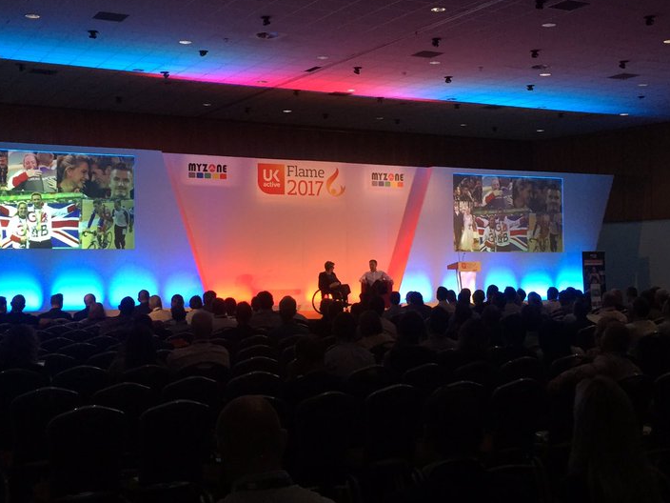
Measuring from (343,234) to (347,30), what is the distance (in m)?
8.12

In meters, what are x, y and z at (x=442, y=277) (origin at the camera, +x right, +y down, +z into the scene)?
(2.51, 0.61, 21.25)

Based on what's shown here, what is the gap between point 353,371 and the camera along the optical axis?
6.42m

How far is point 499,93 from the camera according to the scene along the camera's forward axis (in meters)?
18.2

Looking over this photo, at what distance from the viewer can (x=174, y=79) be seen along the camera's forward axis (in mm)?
16360

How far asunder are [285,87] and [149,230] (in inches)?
159

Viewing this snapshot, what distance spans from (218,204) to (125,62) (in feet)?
15.1

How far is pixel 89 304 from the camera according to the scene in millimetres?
12403

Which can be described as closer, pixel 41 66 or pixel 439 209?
pixel 41 66

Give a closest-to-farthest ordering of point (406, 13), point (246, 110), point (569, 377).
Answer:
point (569, 377) → point (406, 13) → point (246, 110)

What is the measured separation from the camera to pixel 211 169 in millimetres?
18884

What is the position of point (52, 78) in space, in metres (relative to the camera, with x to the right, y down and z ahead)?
(-5.11, -3.13, 16.16)

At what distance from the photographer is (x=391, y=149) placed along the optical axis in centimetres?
2364

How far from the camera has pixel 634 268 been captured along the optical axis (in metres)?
23.4

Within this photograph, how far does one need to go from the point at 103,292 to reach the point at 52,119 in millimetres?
4266

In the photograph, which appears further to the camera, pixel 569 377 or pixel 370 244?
pixel 370 244

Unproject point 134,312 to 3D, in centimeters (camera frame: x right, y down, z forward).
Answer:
(-234, 71, 1049)

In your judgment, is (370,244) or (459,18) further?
(370,244)

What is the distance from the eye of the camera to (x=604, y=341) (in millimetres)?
6106

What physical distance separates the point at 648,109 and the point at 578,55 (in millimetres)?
6434

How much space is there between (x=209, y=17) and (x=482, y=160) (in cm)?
1417

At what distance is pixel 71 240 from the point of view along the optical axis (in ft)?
57.5

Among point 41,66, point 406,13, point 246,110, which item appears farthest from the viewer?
point 246,110
